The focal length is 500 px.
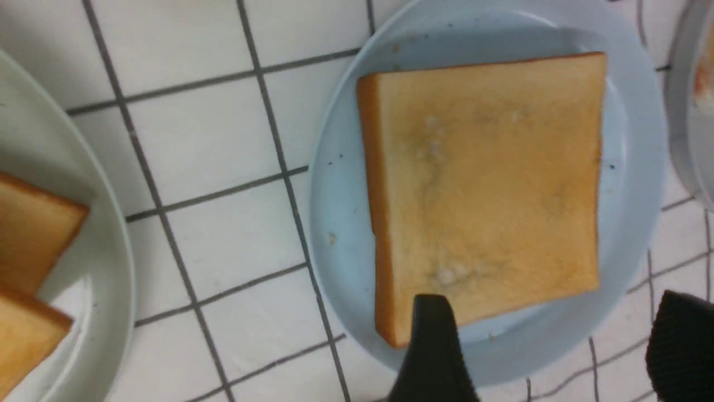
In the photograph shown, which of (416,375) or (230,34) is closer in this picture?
(416,375)

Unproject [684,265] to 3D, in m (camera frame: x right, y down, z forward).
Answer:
(0.201, 0.036, 0.313)

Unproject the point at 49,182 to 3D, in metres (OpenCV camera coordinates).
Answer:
(-0.106, -0.009, 0.173)

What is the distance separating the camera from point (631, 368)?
313 mm

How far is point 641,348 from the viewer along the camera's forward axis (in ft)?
1.027

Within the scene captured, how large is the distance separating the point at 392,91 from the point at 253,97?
5.5 centimetres

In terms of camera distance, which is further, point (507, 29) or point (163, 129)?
point (507, 29)

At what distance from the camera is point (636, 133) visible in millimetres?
261

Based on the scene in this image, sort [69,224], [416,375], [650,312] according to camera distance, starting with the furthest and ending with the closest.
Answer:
1. [650,312]
2. [69,224]
3. [416,375]

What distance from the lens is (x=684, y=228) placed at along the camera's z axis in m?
0.307

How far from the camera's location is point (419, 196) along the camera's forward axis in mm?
215

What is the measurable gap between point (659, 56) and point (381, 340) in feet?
0.681

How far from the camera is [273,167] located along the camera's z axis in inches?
8.19

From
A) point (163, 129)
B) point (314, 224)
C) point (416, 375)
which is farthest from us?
point (314, 224)

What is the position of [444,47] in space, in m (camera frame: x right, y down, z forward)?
(0.037, -0.071, 0.222)

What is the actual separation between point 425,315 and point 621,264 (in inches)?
8.25

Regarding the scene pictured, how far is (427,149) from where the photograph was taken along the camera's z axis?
0.211 metres

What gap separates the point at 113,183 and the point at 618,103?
9.34 inches

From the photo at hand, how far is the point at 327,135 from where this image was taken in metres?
0.208

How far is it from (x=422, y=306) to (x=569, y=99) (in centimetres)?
16.7

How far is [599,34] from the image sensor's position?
0.777ft

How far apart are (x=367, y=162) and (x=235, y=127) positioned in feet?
0.187

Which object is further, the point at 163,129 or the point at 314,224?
the point at 314,224
